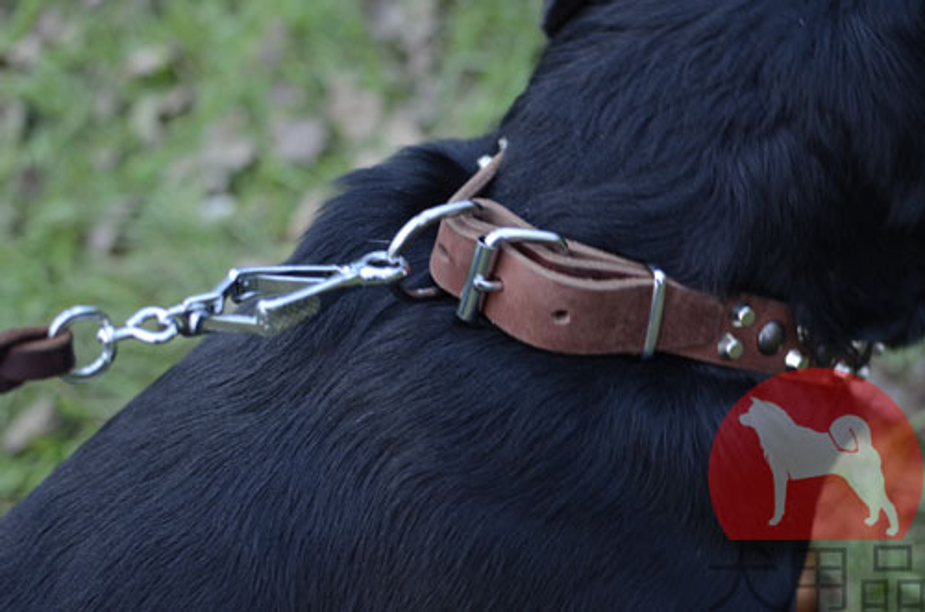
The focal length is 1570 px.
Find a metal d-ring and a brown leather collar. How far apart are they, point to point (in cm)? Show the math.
Metal d-ring: pixel (417, 230), depth ≈ 69.6 cm
Brown leather collar: pixel (598, 296), depth ≈ 67.9 cm
Offset across the image ≈ 8.4 cm
Depth offset = 69.6 − 67.9 = 1.7 cm
Straight-line distance = √(offset across the image² + depth offset²) = √(8.4² + 1.7²) = 8.6 cm
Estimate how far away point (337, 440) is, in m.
0.69
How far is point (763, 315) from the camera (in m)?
0.71
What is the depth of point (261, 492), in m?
0.69
